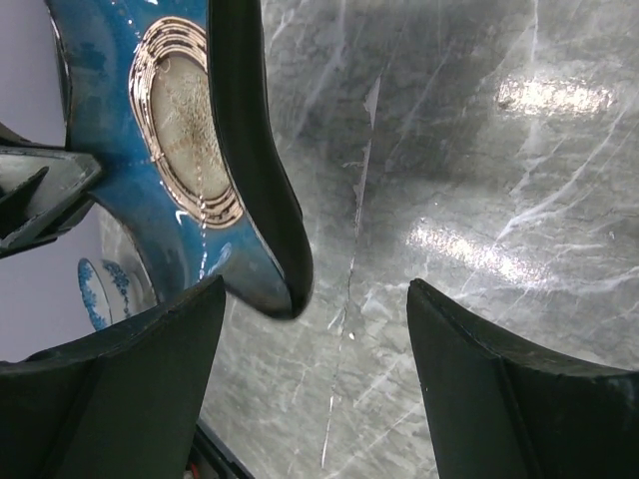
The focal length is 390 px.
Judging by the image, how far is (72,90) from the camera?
21.5 centimetres

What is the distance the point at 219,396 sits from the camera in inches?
18.03

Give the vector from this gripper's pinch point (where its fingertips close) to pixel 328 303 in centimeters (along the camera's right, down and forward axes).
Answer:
(0.7, 3.2, 14.7)

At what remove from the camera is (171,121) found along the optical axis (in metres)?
0.20

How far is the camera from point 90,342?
84mm

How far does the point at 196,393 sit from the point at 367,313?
0.17 metres

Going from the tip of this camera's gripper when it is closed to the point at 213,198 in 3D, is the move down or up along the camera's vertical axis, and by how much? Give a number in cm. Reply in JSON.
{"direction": "up", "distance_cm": 3.9}

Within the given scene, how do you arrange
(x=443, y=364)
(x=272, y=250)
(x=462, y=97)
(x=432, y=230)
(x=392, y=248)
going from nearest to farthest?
(x=443, y=364), (x=272, y=250), (x=462, y=97), (x=432, y=230), (x=392, y=248)

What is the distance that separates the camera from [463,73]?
7.65 inches

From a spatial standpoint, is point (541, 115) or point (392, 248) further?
point (392, 248)

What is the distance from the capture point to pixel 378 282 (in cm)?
25.9

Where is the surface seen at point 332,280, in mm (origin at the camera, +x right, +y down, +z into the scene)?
(4, 32, 288)

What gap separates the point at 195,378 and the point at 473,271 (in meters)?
0.15

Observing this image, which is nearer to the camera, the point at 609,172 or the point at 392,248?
the point at 609,172

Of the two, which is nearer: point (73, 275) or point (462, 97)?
point (462, 97)

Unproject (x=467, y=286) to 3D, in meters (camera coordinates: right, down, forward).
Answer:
(0.078, 0.028, 0.217)

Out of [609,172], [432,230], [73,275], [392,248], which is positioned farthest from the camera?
[73,275]

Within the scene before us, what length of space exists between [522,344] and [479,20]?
0.538 ft

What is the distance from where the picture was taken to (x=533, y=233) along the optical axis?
0.616 ft

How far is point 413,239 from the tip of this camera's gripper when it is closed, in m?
0.10

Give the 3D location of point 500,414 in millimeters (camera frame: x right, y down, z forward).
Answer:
(29, 30, 66)

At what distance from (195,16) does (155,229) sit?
11.9 centimetres

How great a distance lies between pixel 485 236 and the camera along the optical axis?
8.04 inches

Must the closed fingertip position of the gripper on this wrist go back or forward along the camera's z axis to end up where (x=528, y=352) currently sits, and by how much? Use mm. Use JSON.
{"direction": "back", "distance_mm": 72}

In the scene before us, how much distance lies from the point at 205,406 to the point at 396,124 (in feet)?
1.42

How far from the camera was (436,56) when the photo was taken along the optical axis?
0.20 meters

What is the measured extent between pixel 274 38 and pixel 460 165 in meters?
0.17
